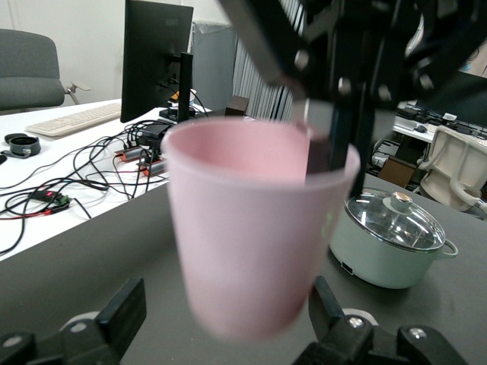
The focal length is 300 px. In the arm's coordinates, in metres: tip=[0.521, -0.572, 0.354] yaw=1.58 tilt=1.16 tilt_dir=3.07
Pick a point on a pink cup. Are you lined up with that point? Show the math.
Pink cup: pixel (254, 227)
Spot straight below the gripper: below the picture
Error right in the picture ≈ 0.000 m
Error up in the picture ≈ -0.034 m (measured parallel to the ground, though from here the point appears above the landing spot)
Picture right, in the arm's axes = (cos(yaw), sin(yaw)) = (cos(1.58), sin(1.58)) = (-0.009, 1.000)
Picture up, in the arm's axes = (-sin(yaw), cos(yaw)) = (-1.000, -0.009)
Move = error right × picture right + error up × picture up = 0.000 × (-0.009, 1.000) + (-0.034) × (-1.000, -0.009) = (0.034, 0.000) m
New position = tip + move = (0.521, -0.572) + (0.034, 0.000) = (0.555, -0.572) m
Distance to move = √(0.034² + 0.000²) = 0.034 m
Lined up (within 0.02 m)? 0.034 ≥ 0.02, so no
